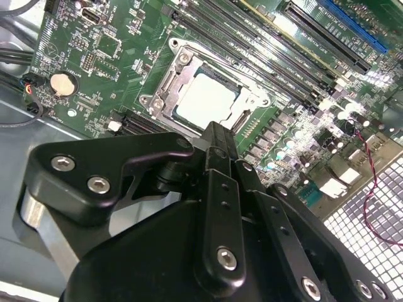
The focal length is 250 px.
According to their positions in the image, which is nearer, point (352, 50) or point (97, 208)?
point (97, 208)

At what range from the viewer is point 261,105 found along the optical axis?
9.04 inches

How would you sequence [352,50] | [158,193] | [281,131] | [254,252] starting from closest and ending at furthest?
[254,252], [158,193], [352,50], [281,131]

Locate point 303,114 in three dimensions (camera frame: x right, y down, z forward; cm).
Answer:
(9.7, -3.3, 23.6)

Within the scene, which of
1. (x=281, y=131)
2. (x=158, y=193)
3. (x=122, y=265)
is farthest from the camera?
(x=281, y=131)

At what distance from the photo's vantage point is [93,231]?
0.070m

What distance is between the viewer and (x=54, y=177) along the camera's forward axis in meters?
0.066

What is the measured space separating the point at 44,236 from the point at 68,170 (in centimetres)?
2.1

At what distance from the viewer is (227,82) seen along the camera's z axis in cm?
21.8

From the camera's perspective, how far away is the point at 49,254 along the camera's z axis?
0.076 meters

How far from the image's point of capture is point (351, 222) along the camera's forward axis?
22.7cm

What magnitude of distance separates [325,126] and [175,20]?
0.169 m

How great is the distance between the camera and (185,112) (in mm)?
225

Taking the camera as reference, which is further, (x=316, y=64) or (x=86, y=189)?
(x=316, y=64)

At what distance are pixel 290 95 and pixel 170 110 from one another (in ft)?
0.362

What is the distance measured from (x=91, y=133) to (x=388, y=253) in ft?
0.905

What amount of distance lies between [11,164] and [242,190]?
0.193 meters

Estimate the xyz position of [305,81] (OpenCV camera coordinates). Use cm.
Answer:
(9.2, -6.0, 21.8)

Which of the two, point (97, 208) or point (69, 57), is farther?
point (69, 57)

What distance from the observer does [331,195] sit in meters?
0.247

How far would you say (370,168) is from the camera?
235 millimetres

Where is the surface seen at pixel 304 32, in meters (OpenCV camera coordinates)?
(0.084, -0.094, 0.199)

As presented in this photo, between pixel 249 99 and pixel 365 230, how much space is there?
0.152 meters
